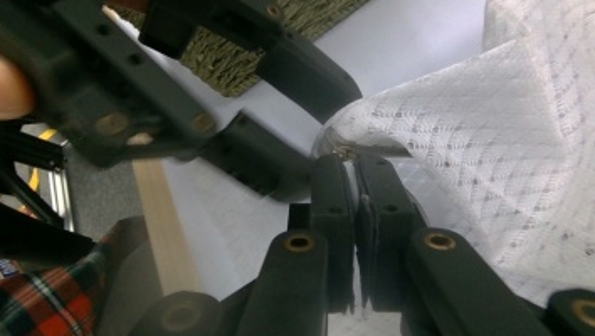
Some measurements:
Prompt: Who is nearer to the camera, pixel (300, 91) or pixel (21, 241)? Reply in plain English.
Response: Between pixel (300, 91) and pixel (21, 241), the one more in the foreground is pixel (300, 91).

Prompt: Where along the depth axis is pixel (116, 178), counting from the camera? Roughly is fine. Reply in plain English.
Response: Along the camera's viewing axis, pixel (116, 178) is 131 centimetres out.

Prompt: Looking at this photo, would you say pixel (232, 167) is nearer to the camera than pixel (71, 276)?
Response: yes

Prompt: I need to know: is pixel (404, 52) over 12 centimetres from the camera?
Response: yes

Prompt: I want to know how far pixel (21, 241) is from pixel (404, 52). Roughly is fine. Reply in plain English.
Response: Between pixel (21, 241) and pixel (404, 52), the distance is 44 centimetres.

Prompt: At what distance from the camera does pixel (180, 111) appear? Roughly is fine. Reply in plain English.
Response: Measured from the camera, pixel (180, 111) is 10 centimetres away.

